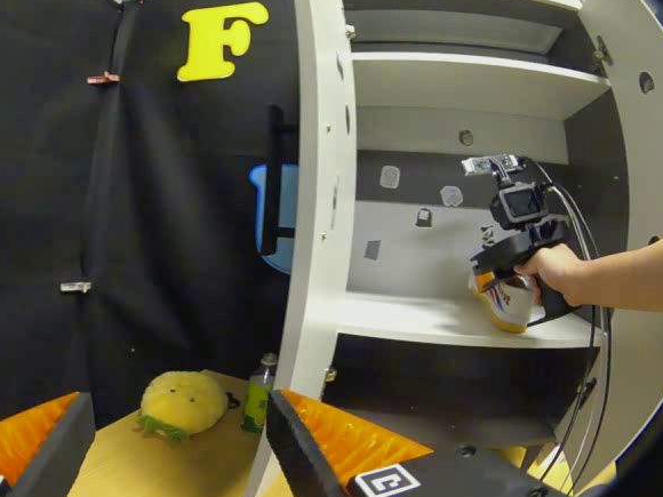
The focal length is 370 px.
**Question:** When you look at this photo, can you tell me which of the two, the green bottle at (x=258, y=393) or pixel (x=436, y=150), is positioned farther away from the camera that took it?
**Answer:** pixel (x=436, y=150)

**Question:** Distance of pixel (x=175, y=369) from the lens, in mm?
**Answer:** 949

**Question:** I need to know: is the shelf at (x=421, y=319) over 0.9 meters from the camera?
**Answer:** no

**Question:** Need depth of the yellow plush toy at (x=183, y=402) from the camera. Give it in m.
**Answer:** 0.614

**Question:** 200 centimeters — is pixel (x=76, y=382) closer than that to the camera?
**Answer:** yes

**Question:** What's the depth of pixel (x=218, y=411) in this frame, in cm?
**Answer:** 67.3

